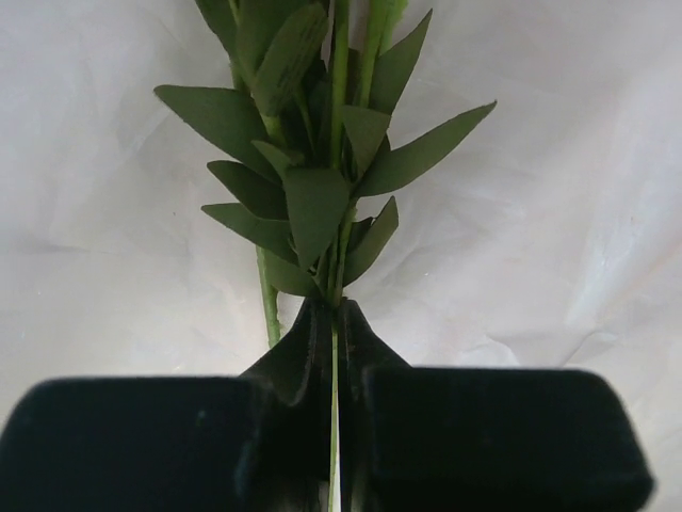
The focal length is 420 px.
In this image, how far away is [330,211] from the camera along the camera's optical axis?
0.108 metres

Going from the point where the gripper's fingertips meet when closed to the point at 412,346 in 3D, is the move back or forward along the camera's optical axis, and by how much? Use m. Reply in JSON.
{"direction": "forward", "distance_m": 0.027}

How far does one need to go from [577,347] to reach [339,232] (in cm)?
13.4

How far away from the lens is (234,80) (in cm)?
11.9

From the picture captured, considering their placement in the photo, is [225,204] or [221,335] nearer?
[225,204]

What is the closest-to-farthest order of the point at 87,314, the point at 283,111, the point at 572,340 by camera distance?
the point at 283,111, the point at 87,314, the point at 572,340

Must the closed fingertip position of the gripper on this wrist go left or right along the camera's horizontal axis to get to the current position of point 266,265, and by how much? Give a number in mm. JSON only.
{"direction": "left", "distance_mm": 21}

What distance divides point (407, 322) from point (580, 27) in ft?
0.381

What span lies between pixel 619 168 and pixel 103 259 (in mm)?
186

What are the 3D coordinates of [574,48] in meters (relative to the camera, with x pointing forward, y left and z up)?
(0.130, -0.073, 0.066)

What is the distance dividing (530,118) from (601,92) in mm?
25

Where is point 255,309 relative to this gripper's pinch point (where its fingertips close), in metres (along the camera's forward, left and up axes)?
(0.009, 0.030, -0.001)

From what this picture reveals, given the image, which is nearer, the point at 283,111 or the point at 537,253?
the point at 283,111

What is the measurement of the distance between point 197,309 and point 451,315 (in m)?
0.100

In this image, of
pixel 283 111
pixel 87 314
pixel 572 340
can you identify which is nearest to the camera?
pixel 283 111

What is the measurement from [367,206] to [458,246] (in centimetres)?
4.0

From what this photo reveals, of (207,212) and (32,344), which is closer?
(207,212)

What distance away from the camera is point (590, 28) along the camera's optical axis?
0.127 meters

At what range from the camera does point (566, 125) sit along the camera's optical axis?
0.461 feet

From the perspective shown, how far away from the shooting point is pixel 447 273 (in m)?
0.162

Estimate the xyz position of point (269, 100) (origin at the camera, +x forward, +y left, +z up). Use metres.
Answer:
(0.101, 0.018, 0.038)

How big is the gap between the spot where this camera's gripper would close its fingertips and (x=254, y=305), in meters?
0.031

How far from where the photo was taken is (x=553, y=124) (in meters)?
0.140

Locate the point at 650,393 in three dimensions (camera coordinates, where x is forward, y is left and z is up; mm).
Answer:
(210, -157, -68)

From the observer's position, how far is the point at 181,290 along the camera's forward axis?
0.151 m

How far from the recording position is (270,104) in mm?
102

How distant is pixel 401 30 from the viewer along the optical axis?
0.397 feet
